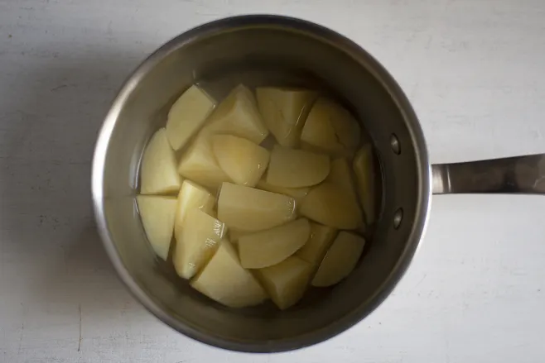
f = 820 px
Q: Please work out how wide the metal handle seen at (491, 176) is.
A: 2 cm
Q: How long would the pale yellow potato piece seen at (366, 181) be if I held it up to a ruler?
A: 5 cm
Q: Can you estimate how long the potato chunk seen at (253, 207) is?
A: 5 cm
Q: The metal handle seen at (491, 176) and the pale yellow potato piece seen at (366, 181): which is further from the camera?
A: the pale yellow potato piece
